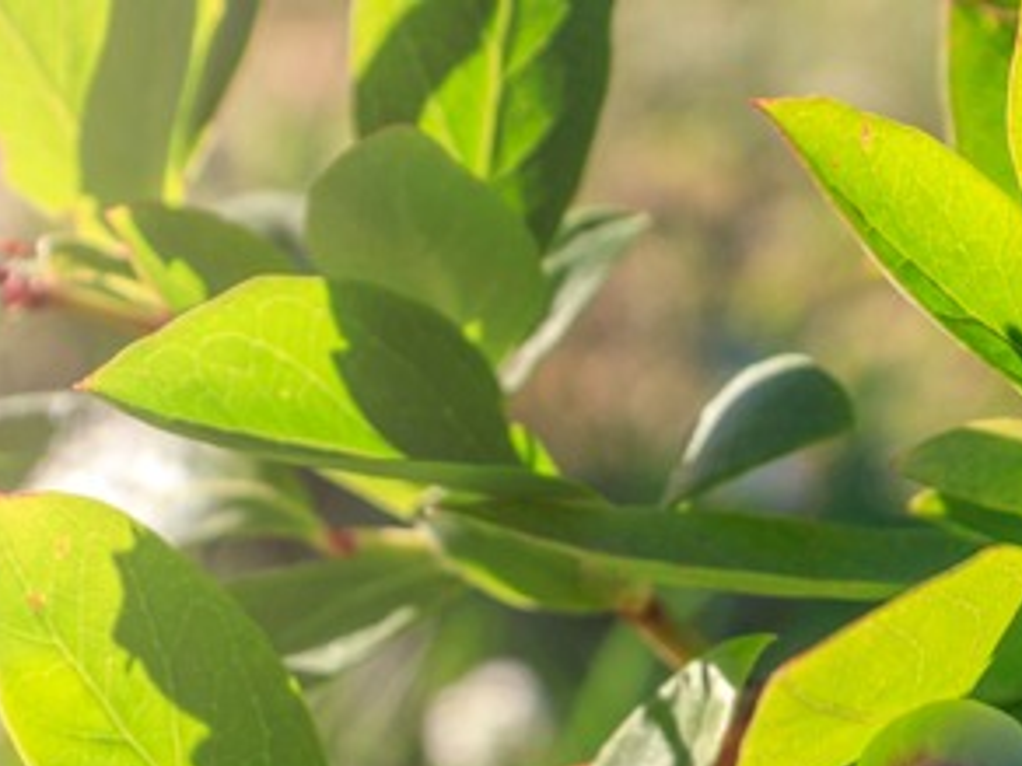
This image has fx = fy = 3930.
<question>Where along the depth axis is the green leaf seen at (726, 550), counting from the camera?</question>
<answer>271 millimeters.</answer>
